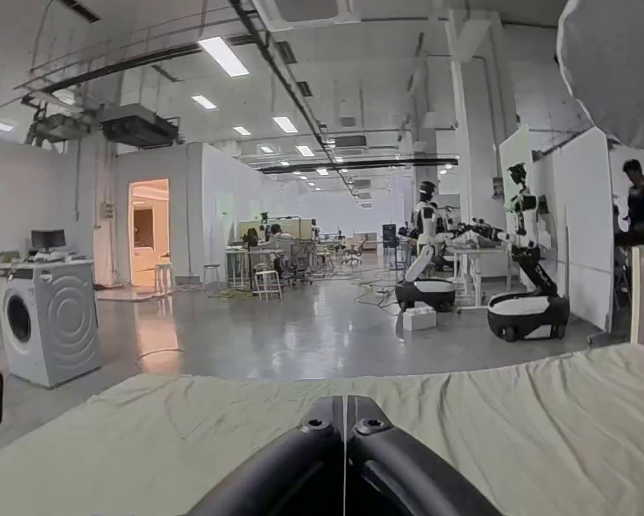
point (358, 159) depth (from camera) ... 8.05 metres
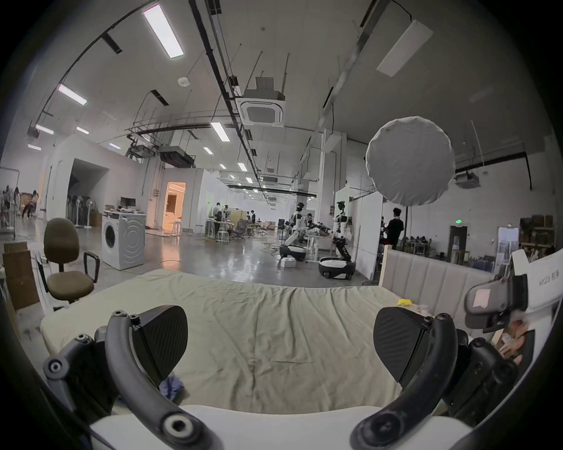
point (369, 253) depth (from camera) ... 3.01 metres
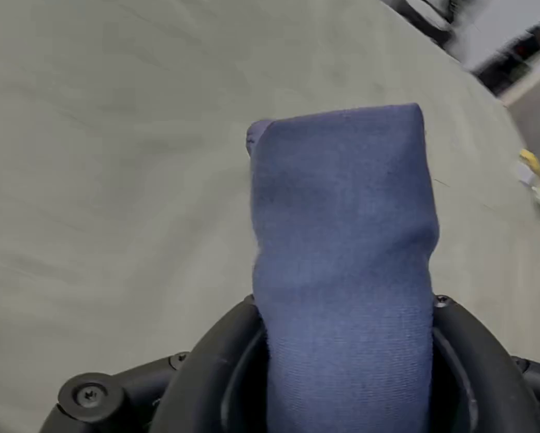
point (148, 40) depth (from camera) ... 0.28 metres
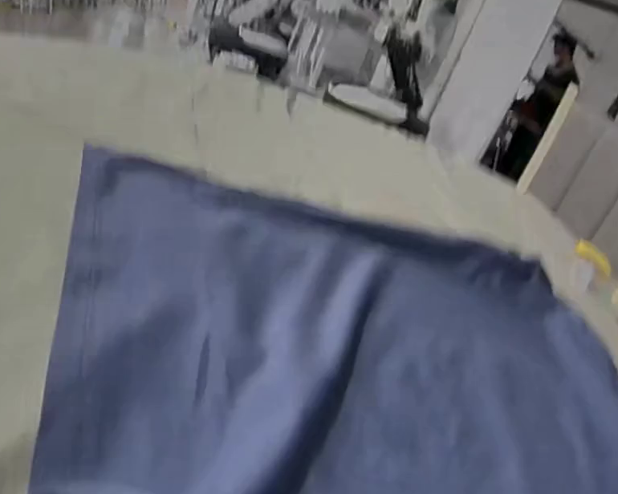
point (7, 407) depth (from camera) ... 0.17 metres
